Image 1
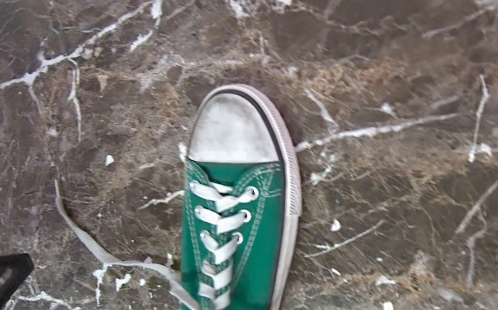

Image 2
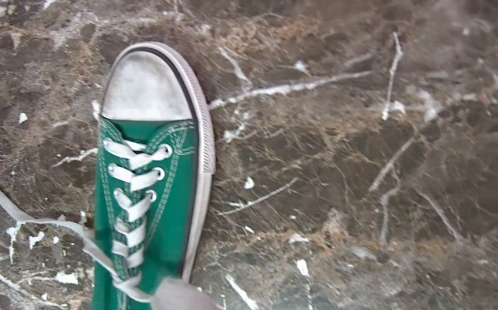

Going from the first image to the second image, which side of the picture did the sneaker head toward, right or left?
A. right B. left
B.
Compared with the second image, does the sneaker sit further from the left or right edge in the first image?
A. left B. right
A.
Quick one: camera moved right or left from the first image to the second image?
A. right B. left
A.
